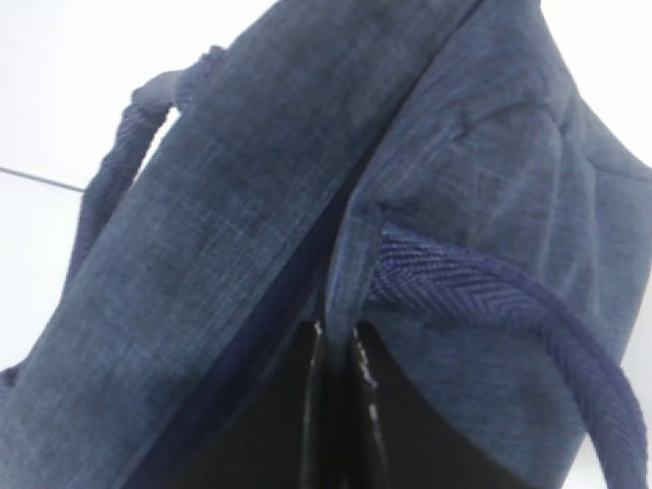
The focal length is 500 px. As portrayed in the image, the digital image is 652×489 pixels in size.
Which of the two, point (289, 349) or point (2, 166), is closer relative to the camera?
point (289, 349)

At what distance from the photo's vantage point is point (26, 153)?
34.8cm

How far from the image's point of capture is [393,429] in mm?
74

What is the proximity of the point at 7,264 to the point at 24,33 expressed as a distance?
155mm

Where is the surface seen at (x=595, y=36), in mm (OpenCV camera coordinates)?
(146, -104, 274)

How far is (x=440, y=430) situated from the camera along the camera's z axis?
0.07 m

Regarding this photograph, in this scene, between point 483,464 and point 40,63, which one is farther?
point 40,63

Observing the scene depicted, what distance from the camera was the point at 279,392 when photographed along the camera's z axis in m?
0.09

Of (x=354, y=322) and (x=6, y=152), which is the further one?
(x=6, y=152)

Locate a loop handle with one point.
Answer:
(489, 295)

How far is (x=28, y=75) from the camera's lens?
335 mm

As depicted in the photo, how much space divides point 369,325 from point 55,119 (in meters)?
0.33

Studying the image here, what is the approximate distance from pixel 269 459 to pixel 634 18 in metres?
0.29

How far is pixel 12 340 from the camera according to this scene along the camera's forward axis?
1.177 feet

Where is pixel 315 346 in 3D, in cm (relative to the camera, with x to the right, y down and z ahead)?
(-0.2, 2.4, 10.1)

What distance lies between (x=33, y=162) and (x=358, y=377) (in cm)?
34.2

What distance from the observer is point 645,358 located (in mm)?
233

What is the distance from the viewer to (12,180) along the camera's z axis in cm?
34.5
